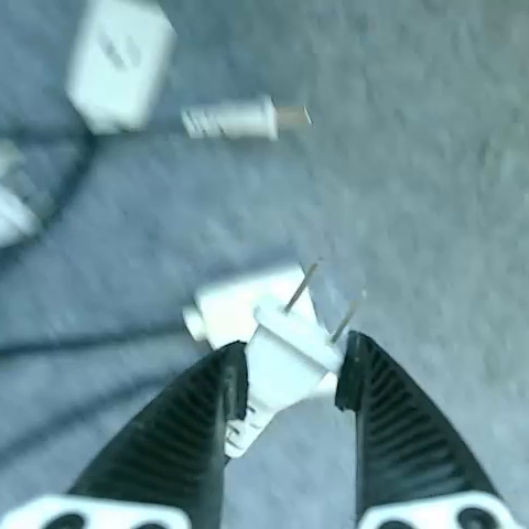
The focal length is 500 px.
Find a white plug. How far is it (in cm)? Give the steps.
Position in the image: (256, 118)
Edges: (182, 116), (310, 118)
Size in the image = √((310 − 182)² + (118 − 116)²) = 128 px
Physical size ≈ 5.6 cm
Depth = focal length × physical size ÷ size in the image = 500 × 5.6 ÷ 128 = 21.9 cm
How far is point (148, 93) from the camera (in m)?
0.198
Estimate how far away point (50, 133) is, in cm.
21.3
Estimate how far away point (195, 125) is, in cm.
22.0
